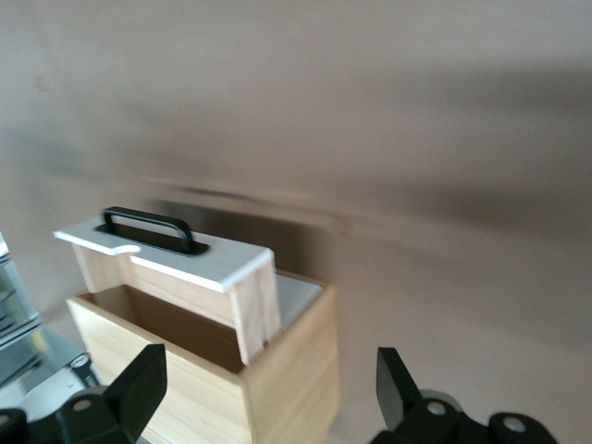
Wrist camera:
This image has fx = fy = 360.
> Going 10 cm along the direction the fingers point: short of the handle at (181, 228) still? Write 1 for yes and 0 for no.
1
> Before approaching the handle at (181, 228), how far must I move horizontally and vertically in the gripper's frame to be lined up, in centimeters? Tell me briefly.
Go 11.4 cm to the left and 2.7 cm up.
